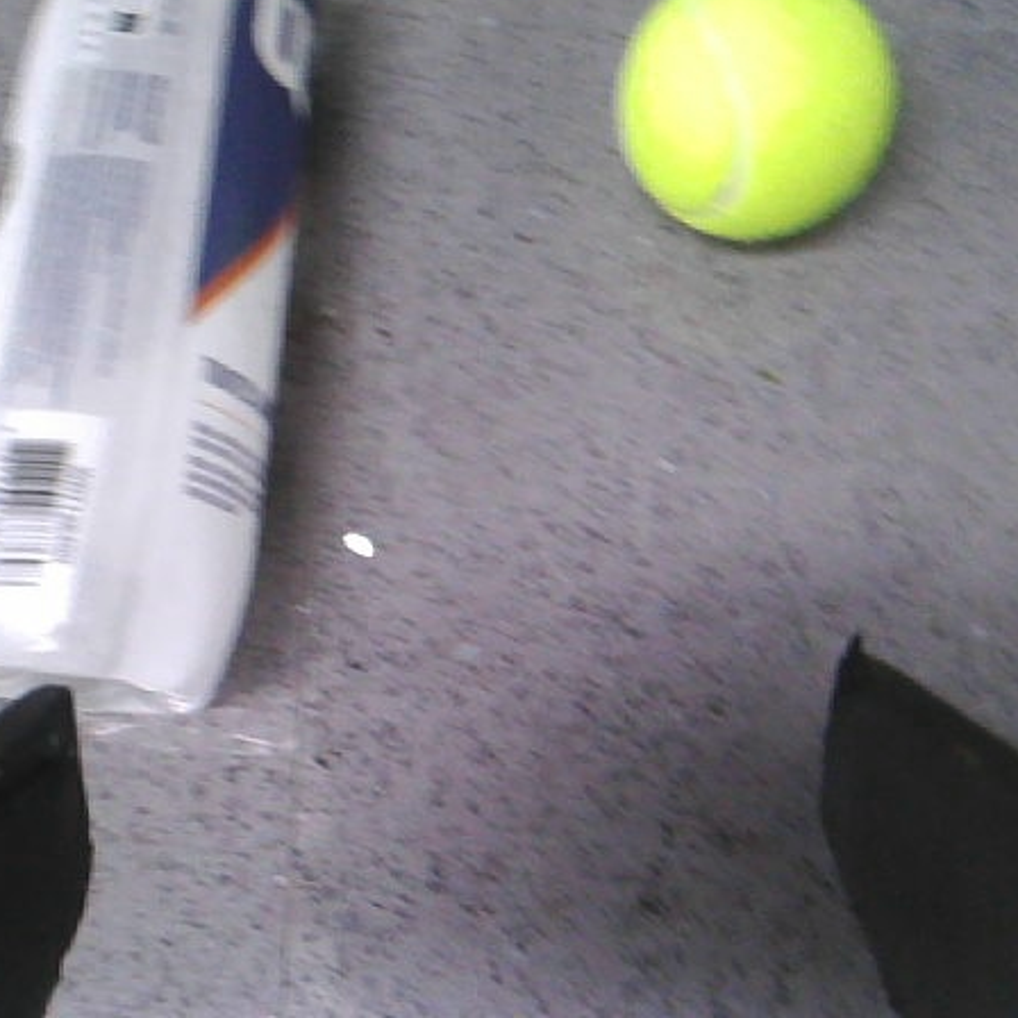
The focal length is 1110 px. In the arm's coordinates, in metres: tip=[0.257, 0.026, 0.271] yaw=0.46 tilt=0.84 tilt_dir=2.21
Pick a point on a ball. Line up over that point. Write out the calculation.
Ball: pixel (755, 96)
Going straight down, the gripper lands at: (585, 884)
Error right in the image ≈ 0.058 m
Error up in the image ≈ 0.163 m
Image right, in the arm's axes = (cos(yaw), sin(yaw)) = (cos(0.46), sin(0.46)) = (0.896, 0.444)
Image up, in the arm's axes = (-sin(yaw), cos(yaw)) = (-0.444, 0.896)
Move = error right × image right + error up × image up = 0.058 × (0.896, 0.444) + 0.163 × (-0.444, 0.896) = (-0.020, 0.172) m
Target = tip + move = (0.257, 0.026) + (-0.020, 0.172) = (0.237, 0.198) m
Length of the move = √((-0.020)² + 0.172²) = 0.173 m
Lined up already (within 0.02 m)? 0.173 ≥ 0.02, so no
